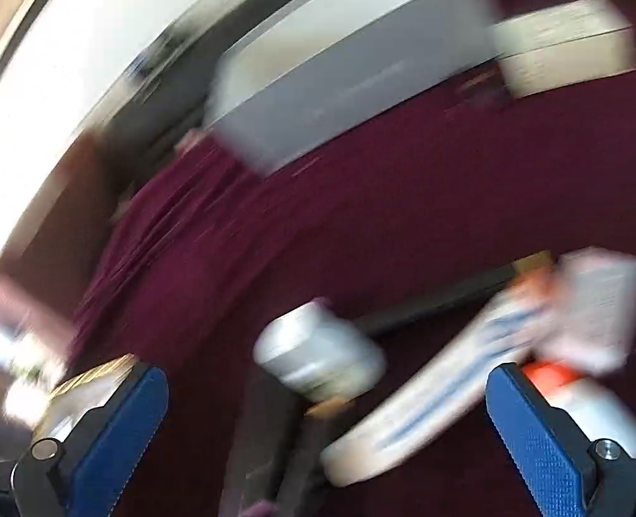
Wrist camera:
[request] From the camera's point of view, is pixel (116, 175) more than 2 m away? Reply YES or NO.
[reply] NO.
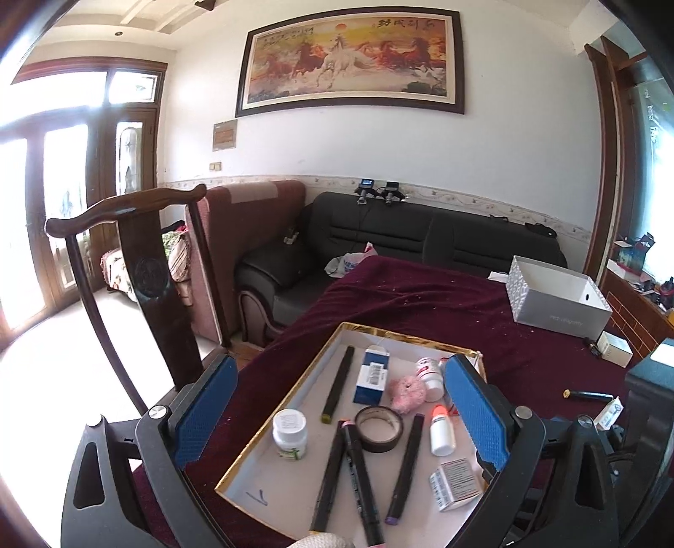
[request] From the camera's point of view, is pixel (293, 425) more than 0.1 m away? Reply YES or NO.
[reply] YES.
